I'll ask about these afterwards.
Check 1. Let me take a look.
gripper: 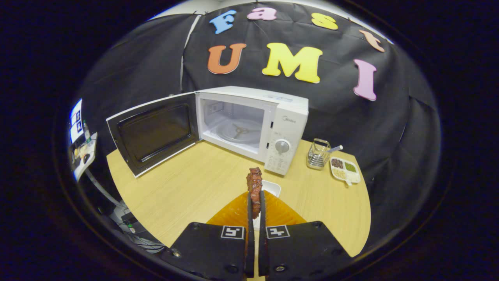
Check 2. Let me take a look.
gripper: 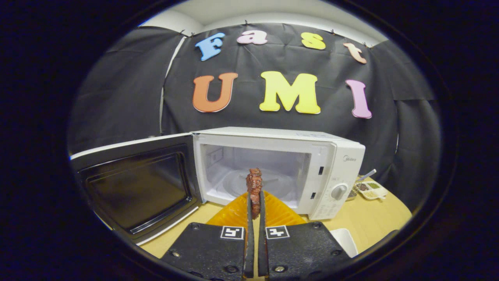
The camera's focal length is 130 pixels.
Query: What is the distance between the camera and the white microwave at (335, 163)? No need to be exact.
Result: 23 centimeters
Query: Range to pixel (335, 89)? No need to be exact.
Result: 57 centimeters
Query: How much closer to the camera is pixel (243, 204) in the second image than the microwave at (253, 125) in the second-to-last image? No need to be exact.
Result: 56 centimeters
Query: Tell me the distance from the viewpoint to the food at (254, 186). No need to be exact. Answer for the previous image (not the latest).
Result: 14 centimeters
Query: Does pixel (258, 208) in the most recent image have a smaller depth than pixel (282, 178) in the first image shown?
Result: yes
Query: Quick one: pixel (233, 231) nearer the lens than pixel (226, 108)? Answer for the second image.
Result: yes
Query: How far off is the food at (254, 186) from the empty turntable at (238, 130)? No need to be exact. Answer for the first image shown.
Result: 48 centimeters
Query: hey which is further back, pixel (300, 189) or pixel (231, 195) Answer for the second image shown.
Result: pixel (231, 195)
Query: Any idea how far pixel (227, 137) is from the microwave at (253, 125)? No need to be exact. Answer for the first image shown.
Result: 19 centimeters
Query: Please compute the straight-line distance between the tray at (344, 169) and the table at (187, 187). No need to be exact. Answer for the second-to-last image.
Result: 64 centimeters
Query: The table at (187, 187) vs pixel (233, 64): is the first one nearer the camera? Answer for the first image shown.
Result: yes
